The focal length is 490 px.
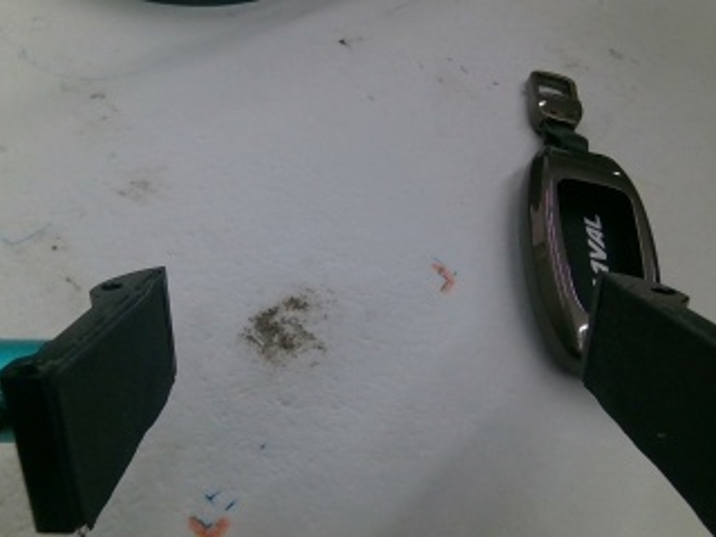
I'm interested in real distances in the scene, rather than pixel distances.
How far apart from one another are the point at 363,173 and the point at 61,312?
0.370 feet

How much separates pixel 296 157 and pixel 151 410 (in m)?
0.12

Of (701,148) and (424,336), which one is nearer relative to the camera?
(424,336)

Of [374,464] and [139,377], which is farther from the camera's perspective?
[374,464]

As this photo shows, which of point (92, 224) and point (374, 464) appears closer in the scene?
point (374, 464)

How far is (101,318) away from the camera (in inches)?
2.79

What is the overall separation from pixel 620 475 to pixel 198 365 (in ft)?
0.39

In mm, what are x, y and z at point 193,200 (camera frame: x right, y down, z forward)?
(-58, -24, 167)

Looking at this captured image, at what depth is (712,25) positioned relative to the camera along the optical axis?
30.7 cm

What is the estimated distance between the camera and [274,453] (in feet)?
0.40

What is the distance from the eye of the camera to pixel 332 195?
0.18 m

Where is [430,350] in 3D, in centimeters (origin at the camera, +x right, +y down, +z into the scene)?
(2.2, 2.5, 14.7)

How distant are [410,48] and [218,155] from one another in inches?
4.75

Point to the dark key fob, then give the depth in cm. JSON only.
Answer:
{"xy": [594, 253], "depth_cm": 16.2}

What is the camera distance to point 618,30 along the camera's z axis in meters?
0.29

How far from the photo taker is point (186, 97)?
0.648 ft

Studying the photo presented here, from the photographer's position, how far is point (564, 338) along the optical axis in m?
0.14

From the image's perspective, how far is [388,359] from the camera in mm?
144
